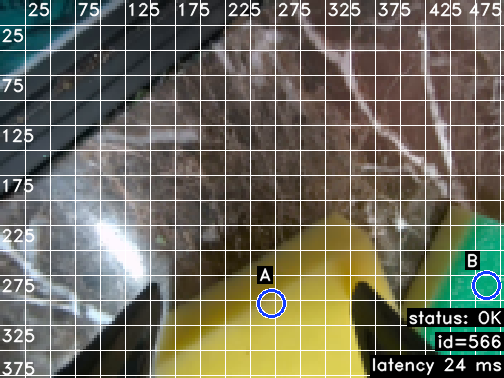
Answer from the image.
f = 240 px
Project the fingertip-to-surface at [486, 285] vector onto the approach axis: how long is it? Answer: 20mm
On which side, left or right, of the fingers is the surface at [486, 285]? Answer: Right
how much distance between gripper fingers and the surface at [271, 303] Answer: 8mm
